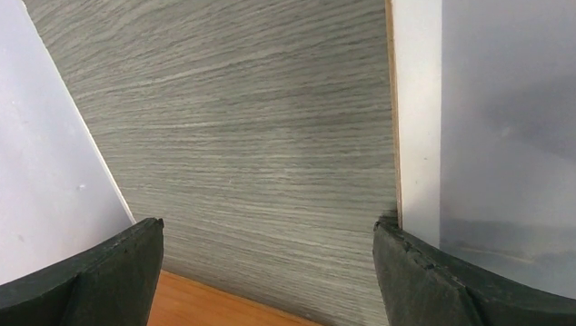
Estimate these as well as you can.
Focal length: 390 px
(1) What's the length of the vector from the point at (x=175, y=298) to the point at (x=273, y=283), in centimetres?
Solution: Around 8.7 centimetres.
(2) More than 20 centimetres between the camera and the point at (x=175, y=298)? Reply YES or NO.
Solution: YES
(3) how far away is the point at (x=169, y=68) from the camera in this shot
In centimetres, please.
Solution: Close to 17.7 centimetres.
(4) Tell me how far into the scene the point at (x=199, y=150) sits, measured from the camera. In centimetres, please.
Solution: Looks like 19.4 centimetres.
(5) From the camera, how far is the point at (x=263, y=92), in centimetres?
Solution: Roughly 15.2 centimetres.
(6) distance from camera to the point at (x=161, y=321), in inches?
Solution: It's 9.6 inches away.
